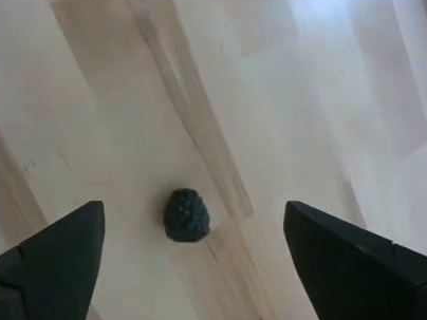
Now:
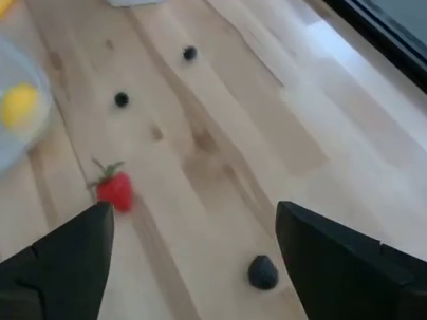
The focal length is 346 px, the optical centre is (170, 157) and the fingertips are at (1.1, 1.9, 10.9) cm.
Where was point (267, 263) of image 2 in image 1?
[195, 203]
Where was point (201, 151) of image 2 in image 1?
out of view
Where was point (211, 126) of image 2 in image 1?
out of view
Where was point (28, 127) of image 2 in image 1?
out of view
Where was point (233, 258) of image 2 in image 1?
[142, 188]
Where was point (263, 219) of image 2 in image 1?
[194, 126]
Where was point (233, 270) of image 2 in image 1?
[140, 210]
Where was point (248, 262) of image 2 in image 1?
[165, 196]
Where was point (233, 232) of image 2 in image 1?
[144, 147]
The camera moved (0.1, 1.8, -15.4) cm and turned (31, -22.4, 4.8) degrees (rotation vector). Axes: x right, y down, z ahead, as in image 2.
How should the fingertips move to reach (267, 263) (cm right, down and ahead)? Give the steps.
Match in image 1: (195, 203)
Lens distortion: small
Corrected for the turn = (195, 203) rotated by (-31, 22.4, -4.8) degrees = (394, 450)
Disparity in y = 450 - 263 = 187 px
Pixels from centre = 450 - 157 = 293 px
Depth = (focal length * move down - pixels from centre * move ahead) / disparity = (346 * 1.8 - 293 * (-15.4)) / 187 = (622.8 - (-4512.2)) / 187 = 5135 / 187 = 27.5 cm
Right of the camera = (x - centre x) * depth / focal length = (267 - 170) * 27.5 / 346 = 7.7 cm
Down from the camera = (y - centre y) * depth / focal length = (263 - 157) * 27.5 / 346 = 8.4 cm
From the fingertips = (right, down, depth) - fingertips = (7.7, 8.4, 27.5) - (1.1, 1.9, 10.9) = (6.6, 6.5, 16.6) cm
Would the fingertips close on that exact spot? no
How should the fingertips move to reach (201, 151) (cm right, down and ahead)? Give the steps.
Match in image 1: out of view, so can't triangulate
Depth ~ 34.1 cm
Right of the camera = (x - centre x) * depth / focal length = (201 - 170) * 34.1 / 346 = 3.1 cm
Down from the camera = (y - centre y) * depth / focal length = (151 - 157) * 34.1 / 346 = -0.6 cm
From the fingertips = (right, down, depth) - fingertips = (3.1, -0.6, 34.1) - (1.1, 1.9, 10.9) = (2.0, -2.5, 23.2) cm
Would the fingertips close on that exact spot? no
